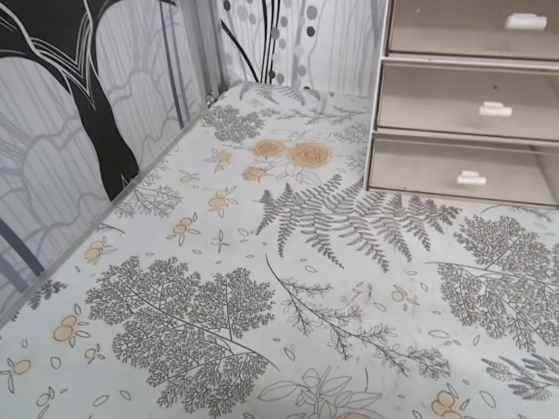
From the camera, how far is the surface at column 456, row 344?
20.0 cm.
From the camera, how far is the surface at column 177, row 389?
19.1 cm.
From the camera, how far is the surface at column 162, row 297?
23.6 cm.
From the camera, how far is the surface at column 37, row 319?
22.9 cm.
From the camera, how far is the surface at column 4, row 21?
27.8 cm.
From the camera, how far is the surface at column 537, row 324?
20.6 cm.
